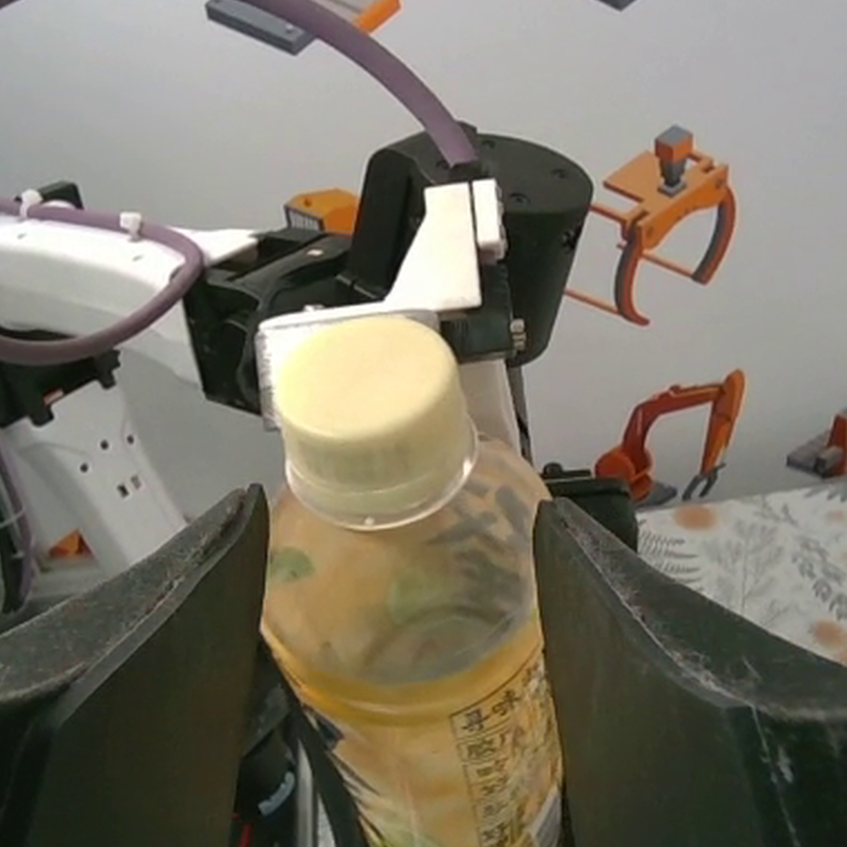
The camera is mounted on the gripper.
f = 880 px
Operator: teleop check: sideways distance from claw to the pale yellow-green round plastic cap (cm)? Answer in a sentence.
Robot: It's 0.3 centimeters to the left.
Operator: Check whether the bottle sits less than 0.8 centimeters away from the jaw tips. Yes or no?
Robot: no
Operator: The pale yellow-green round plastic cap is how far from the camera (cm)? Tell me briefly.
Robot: Somewhere near 12.6 centimeters.
